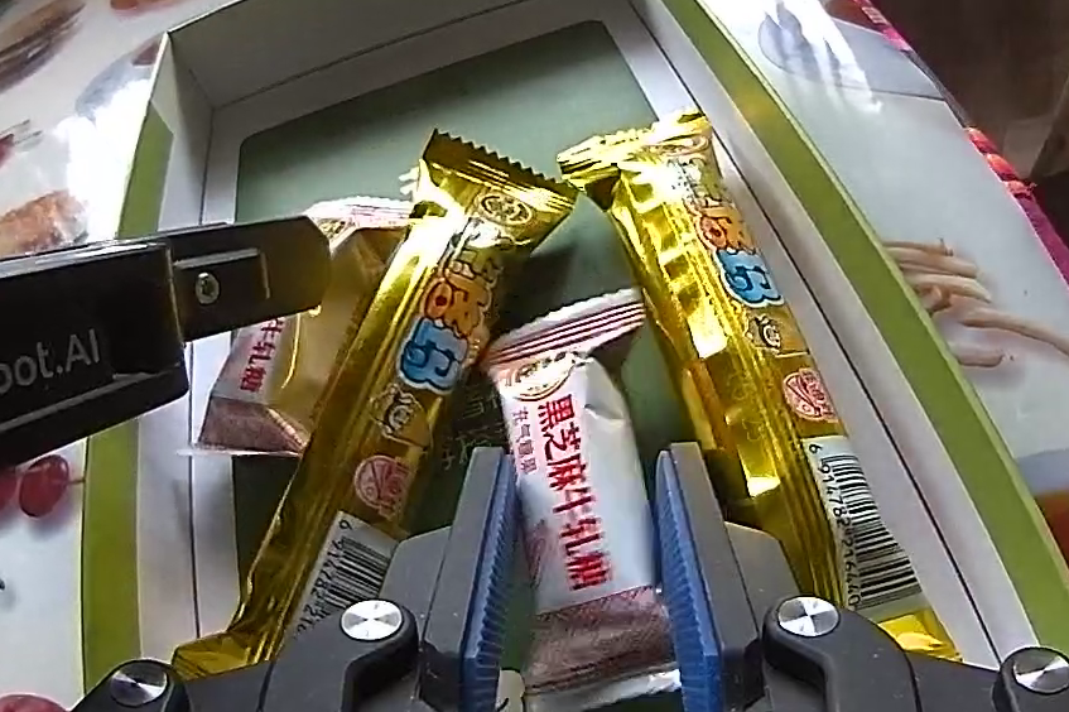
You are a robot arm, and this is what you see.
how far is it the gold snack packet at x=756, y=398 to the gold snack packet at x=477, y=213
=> About 72 millimeters.
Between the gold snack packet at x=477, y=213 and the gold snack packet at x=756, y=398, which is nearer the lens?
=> The gold snack packet at x=756, y=398.
